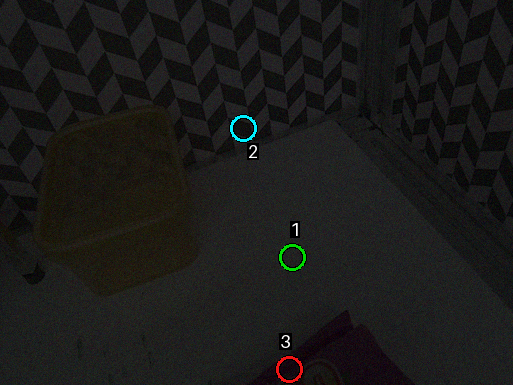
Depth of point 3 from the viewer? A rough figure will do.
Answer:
21 centimeters.
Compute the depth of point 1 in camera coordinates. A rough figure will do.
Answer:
33 centimeters.
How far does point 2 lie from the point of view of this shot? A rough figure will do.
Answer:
46 centimeters.
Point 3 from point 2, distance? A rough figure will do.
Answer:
30 centimeters.
